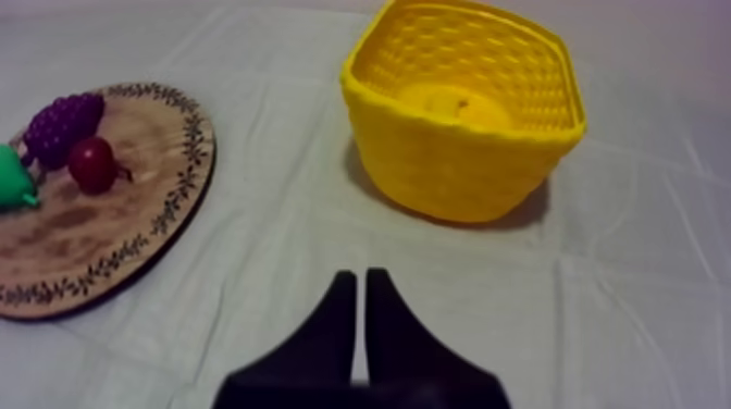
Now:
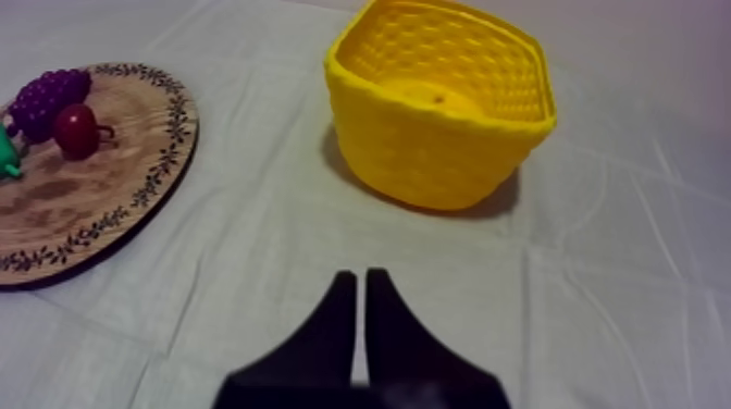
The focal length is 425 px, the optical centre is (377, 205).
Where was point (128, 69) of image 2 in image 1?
[142, 89]
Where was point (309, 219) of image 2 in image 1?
[333, 239]
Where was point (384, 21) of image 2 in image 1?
[401, 25]
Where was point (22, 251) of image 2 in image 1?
[43, 283]
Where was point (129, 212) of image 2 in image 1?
[149, 240]
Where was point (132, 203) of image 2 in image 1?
[151, 231]
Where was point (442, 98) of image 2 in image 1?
[465, 102]
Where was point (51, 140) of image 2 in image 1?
[67, 169]
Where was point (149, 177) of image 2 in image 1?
[168, 203]
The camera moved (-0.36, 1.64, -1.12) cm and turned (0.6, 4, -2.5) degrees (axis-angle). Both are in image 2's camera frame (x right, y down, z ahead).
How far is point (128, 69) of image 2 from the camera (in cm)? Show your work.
Same point in image 1: (142, 89)
Lens distortion: too large to triangulate
Estimated depth ≈ 41.3 cm
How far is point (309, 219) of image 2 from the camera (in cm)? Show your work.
Same point in image 1: (333, 239)
Lens distortion: small
Corrected for the turn = (333, 239) rotated by (-0.6, -4, 2.5) degrees = (301, 241)
Disparity in y = 241 - 219 = 22 px
Pixels from centre = 241 - 205 = 36 px
Depth = (focal length · move down - pixels from centre · move ahead) / disparity = (425 · 1.64 - 36 · (-1.12)) / 22 = (697 - (-40.32)) / 22 = 737.32 / 22 = 33.5 cm
